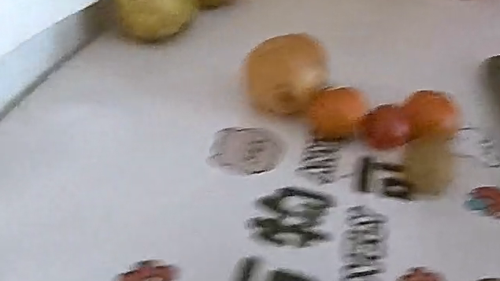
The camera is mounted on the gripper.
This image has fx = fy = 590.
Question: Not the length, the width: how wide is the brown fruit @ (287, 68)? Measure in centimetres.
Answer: roughly 4.3 cm

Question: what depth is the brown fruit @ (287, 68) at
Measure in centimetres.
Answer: roughly 29.5 cm

